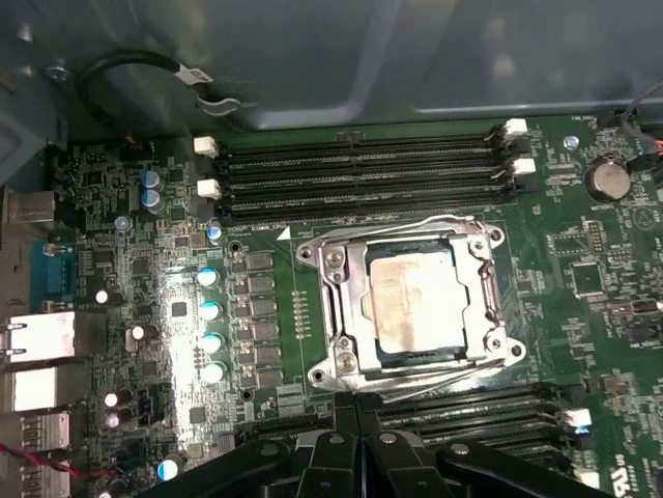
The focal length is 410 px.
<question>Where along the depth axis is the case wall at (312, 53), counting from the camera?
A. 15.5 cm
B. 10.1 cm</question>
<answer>A</answer>
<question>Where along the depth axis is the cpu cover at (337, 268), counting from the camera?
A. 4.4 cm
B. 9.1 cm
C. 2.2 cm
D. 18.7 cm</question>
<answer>D</answer>
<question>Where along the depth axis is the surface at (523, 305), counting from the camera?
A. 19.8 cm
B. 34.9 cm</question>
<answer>A</answer>
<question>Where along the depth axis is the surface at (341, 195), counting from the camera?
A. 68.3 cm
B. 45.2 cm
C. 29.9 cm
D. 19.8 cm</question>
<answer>D</answer>
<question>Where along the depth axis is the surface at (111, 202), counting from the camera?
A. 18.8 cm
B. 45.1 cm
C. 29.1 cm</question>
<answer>A</answer>
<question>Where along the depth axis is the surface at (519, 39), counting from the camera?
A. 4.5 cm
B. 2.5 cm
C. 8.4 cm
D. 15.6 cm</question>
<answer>D</answer>
